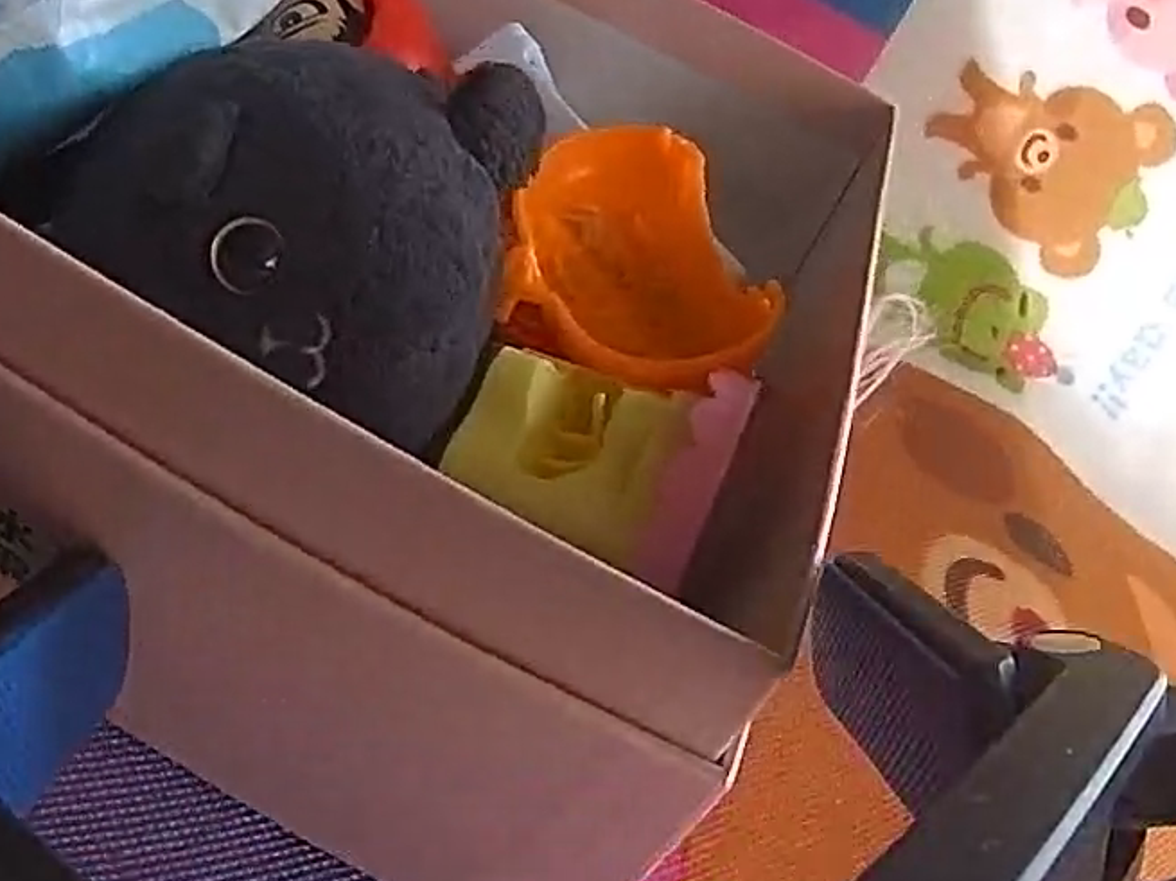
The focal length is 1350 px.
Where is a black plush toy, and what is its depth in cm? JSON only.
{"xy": [295, 196], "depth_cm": 18.0}
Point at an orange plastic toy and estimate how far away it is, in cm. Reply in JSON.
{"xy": [614, 277], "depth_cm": 23.2}
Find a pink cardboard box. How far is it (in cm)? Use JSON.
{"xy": [496, 722], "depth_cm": 14.7}
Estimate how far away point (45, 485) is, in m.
0.16
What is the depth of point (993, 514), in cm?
29.8
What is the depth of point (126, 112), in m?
0.19
